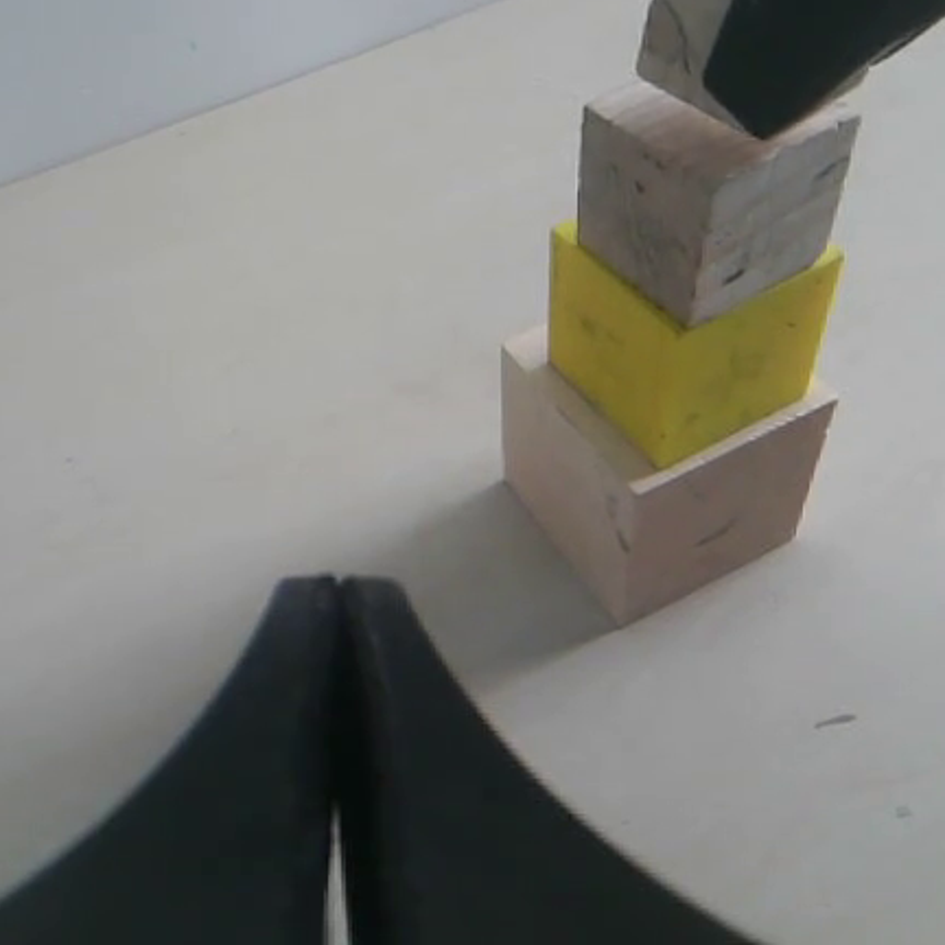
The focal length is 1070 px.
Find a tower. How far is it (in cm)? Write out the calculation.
Position in the image: (670, 333)
Edges: (562, 225), (830, 308)
Span in pixels = sqrt((830 - 562)^2 + (308 - 225)^2) = 281 px
True span ≈ 8.2 cm
Depth = focal length * true span / span in pixels = 1070 * 8.2 / 281 = 31.2 cm
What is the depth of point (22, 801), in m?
0.37
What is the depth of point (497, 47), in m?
0.68
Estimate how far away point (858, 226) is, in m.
0.53
